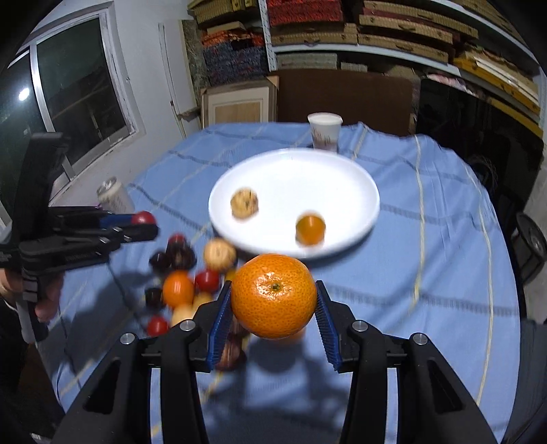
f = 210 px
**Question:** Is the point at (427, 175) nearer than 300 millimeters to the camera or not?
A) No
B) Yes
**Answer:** A)

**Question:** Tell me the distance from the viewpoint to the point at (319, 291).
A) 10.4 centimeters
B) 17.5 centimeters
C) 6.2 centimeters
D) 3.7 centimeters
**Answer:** A)

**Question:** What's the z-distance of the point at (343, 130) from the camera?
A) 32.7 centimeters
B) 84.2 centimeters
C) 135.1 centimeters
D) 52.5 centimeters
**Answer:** D)

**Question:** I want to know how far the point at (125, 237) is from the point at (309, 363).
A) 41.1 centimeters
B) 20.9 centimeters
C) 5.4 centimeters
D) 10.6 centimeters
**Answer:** B)

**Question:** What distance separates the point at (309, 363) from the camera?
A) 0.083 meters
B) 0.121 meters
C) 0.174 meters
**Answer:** C)

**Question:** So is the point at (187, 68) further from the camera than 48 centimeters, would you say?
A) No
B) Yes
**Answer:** B)

